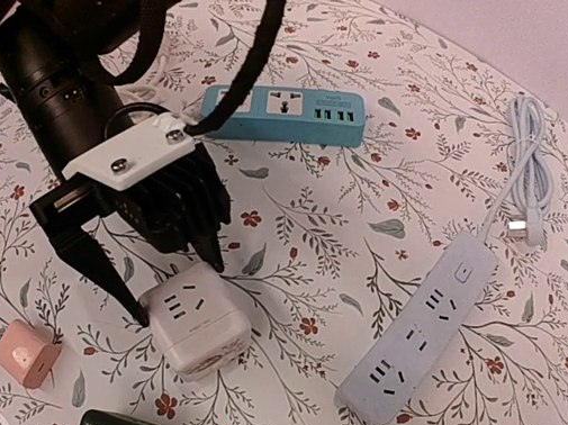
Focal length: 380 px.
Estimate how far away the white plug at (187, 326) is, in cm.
23.6
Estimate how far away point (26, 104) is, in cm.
18.0
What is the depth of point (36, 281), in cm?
32.1
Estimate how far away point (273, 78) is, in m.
0.404
